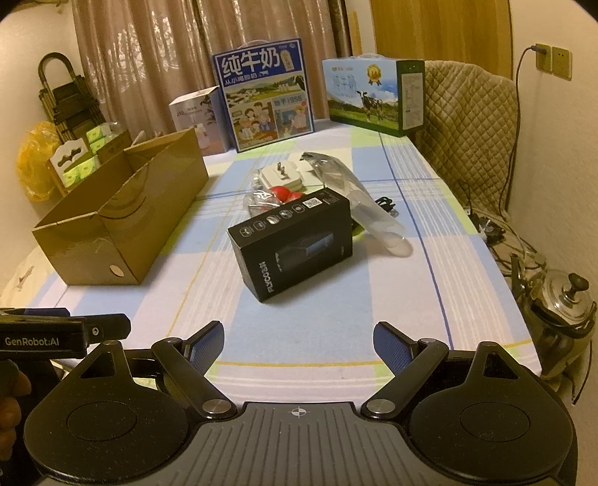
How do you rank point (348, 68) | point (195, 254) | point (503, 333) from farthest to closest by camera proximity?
point (348, 68), point (195, 254), point (503, 333)

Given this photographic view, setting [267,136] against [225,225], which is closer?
[225,225]

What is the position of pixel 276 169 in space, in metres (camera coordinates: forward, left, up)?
(0.474, 0.041, 0.156)

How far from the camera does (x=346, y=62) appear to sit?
0.607 m

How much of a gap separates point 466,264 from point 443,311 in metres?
0.081

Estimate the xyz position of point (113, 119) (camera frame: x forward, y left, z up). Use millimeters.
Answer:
(1593, 1427, 1070)

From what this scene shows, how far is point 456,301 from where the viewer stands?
0.259m

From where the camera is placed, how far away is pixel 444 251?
1.041 ft

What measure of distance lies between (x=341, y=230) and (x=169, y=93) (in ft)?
5.979

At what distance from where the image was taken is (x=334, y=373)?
0.229 metres

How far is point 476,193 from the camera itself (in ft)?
2.738

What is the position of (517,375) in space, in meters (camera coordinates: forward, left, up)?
(0.057, -0.063, -0.034)

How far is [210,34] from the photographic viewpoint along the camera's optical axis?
1.193 metres

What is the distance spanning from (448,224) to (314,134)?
488 mm

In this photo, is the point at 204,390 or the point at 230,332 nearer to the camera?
the point at 204,390

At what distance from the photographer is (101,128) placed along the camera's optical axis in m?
1.213

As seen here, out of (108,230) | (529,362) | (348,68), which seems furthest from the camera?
(348,68)

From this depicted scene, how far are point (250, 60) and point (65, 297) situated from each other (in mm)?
651

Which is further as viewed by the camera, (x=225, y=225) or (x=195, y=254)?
(x=225, y=225)

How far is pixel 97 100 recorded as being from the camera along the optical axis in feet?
4.873

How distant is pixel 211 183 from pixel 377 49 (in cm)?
63.7

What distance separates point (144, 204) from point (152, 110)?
1.705 metres

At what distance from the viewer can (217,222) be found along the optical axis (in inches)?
17.78
